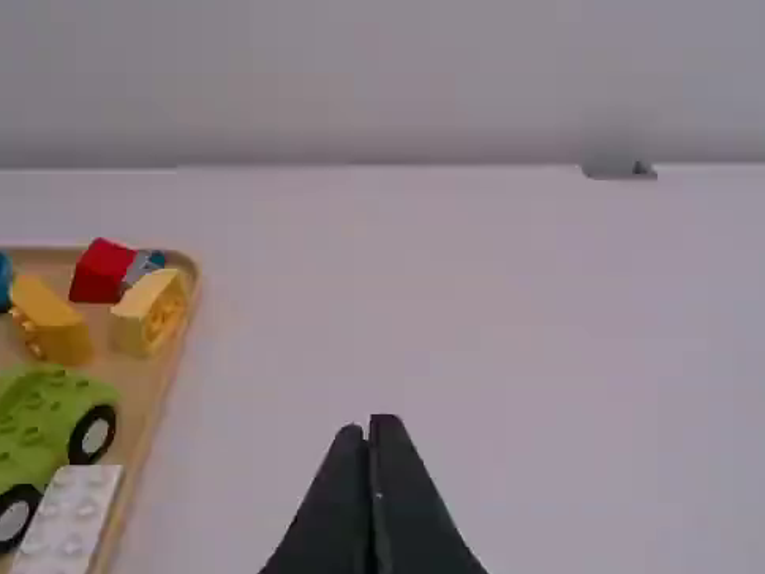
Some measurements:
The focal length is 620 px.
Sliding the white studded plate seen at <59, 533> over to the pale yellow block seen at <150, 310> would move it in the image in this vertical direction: up.
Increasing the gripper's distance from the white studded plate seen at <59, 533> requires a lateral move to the right.
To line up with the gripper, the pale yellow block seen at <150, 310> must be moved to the right in this image.
